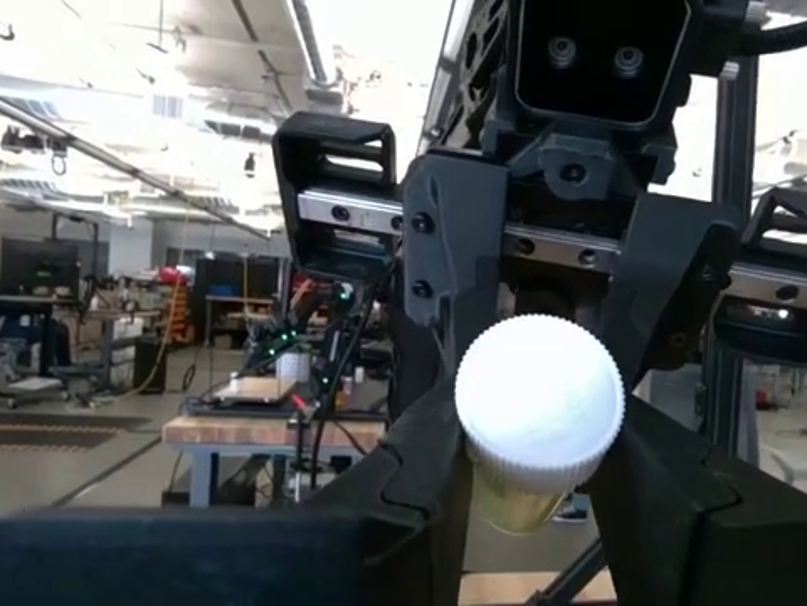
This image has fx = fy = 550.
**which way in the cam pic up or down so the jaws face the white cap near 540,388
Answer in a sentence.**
Aiming the end effector at the white cap near 540,388 requires, in the camera image, a move up.

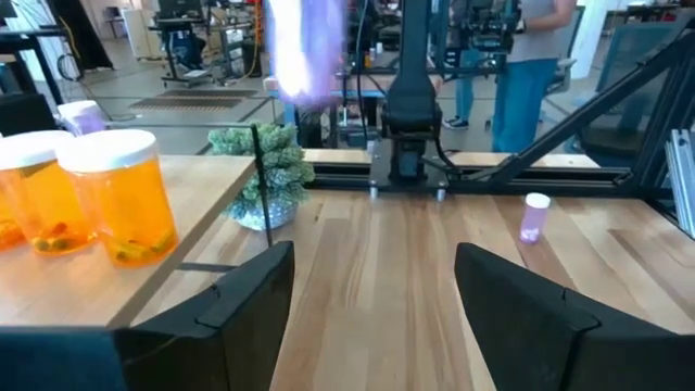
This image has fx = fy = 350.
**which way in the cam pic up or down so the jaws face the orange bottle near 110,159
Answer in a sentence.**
Aiming the end effector at the orange bottle near 110,159 requires, in the camera image, a move up.

